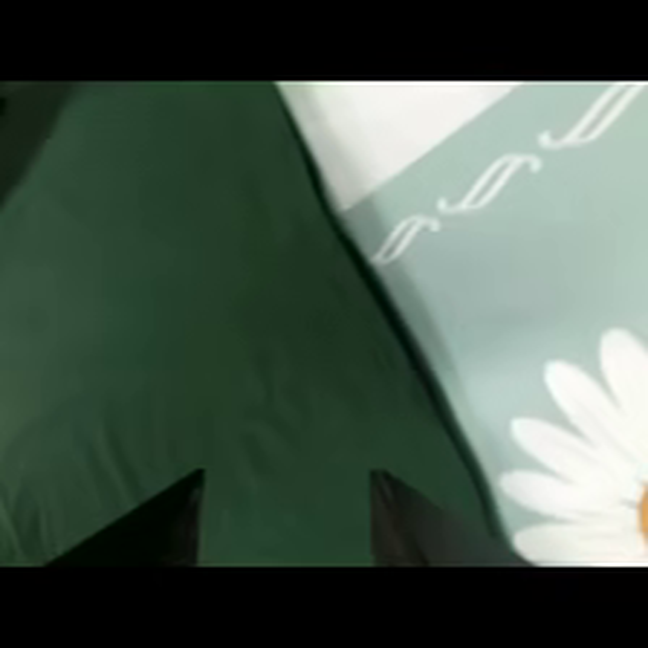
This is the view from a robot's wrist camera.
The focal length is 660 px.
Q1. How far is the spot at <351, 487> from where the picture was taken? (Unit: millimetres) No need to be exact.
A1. Roughly 265 mm from the viewpoint.

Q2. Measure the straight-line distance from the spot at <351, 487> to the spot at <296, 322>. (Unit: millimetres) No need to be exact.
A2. approx 70 mm

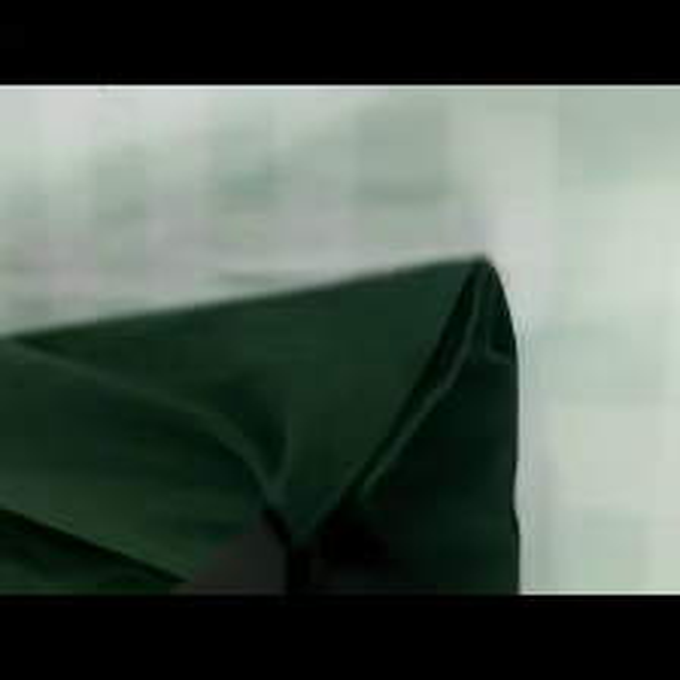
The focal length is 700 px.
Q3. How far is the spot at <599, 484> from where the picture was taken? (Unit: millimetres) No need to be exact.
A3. Roughly 263 mm from the viewpoint.

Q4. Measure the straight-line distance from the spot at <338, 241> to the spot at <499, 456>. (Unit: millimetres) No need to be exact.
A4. approx 114 mm

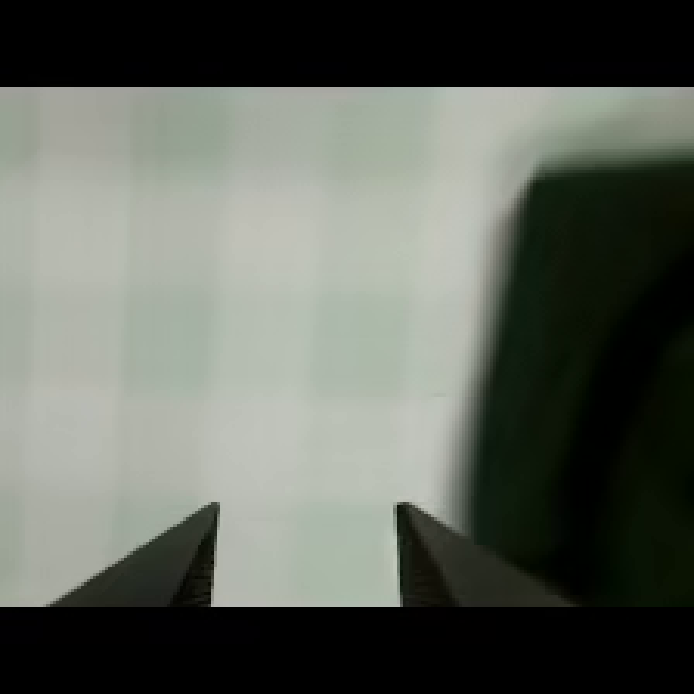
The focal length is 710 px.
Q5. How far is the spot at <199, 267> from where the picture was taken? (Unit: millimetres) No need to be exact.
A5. Roughly 293 mm from the viewpoint.

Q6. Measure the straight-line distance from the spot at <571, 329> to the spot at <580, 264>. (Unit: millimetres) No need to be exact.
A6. approx 26 mm

